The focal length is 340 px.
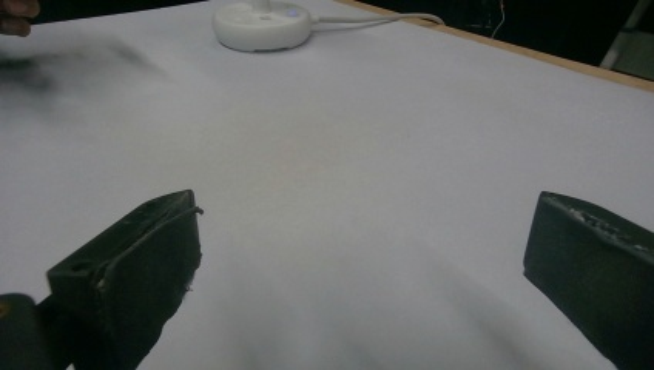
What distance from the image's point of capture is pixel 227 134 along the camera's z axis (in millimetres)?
251

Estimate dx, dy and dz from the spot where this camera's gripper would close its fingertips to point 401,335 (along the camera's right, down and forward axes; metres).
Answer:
(0.023, 0.057, 0.028)

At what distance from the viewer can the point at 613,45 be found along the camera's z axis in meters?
1.069

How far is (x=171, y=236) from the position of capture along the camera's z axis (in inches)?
3.03

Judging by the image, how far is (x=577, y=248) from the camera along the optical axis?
0.072 meters

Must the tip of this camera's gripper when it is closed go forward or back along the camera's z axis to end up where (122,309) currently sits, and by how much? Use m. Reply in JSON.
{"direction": "back", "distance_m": 0.050}

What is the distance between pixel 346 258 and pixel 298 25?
30.3cm

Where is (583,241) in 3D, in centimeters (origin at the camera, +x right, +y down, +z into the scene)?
(5.4, 1.2, 7.0)

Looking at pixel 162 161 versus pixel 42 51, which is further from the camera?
pixel 42 51

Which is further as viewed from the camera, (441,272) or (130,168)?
(130,168)

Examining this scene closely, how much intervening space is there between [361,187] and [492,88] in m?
0.202

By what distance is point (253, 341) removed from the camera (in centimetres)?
13.6

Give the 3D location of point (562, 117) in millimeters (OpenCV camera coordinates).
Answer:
(201, -57, 283)

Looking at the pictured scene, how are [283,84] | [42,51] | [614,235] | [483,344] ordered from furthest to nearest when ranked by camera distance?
[42,51]
[283,84]
[483,344]
[614,235]

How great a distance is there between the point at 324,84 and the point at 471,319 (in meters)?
0.242

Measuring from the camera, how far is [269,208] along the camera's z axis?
0.194m

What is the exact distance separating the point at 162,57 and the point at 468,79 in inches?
12.70

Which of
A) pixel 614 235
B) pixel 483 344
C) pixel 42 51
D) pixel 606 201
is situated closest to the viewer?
pixel 614 235

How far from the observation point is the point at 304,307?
0.488ft

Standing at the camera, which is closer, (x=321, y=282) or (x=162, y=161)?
(x=321, y=282)

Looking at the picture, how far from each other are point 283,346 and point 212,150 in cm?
14.9

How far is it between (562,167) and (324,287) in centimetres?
19.0

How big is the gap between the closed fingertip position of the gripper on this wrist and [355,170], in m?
0.113

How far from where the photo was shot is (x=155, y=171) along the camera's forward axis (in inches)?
8.52

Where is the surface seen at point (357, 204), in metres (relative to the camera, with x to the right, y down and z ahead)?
(0.018, 0.012, 0.199)

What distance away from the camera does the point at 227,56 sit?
36.7 cm

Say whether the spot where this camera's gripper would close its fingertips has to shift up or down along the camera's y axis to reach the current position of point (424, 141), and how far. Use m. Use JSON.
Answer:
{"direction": "up", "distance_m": 0.039}
